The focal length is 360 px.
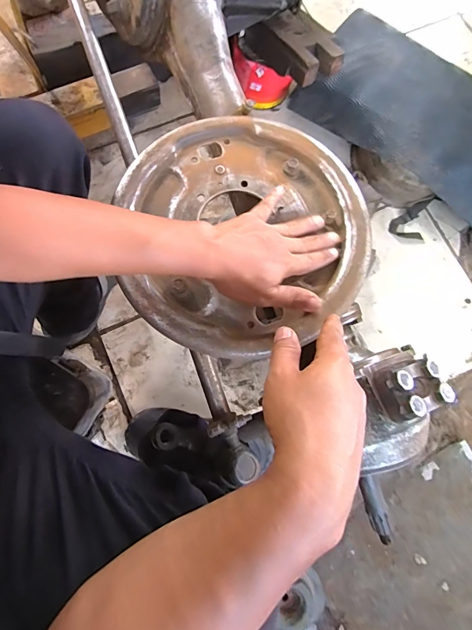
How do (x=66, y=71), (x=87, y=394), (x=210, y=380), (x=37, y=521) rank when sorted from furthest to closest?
(x=66, y=71) > (x=87, y=394) > (x=210, y=380) > (x=37, y=521)

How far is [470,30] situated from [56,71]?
1.016 metres

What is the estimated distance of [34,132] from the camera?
0.324 m

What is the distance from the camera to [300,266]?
0.390 meters

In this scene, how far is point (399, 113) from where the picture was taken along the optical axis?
73.9 cm

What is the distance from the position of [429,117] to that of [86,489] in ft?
2.865

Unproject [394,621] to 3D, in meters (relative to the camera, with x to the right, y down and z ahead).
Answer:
(0.272, 0.533, 0.766)

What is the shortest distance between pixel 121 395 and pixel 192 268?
1.579 ft

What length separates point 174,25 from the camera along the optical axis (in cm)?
45.8

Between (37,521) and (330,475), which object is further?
(37,521)

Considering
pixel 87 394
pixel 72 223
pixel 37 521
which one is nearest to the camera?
pixel 72 223

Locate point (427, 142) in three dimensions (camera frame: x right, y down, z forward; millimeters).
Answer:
(381, -357, 742)

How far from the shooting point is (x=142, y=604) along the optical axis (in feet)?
0.759

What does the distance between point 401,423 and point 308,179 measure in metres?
0.291

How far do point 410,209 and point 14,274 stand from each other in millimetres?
835

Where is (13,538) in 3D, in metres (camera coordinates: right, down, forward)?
(-0.194, 0.188, 0.320)

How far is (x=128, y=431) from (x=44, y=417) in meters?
0.323

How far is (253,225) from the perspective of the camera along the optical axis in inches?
14.61

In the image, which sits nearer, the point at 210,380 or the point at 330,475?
the point at 330,475

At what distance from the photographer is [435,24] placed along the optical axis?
0.910m

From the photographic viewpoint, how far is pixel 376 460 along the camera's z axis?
418 mm

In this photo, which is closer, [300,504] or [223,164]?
[300,504]

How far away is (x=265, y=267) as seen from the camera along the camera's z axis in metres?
0.356
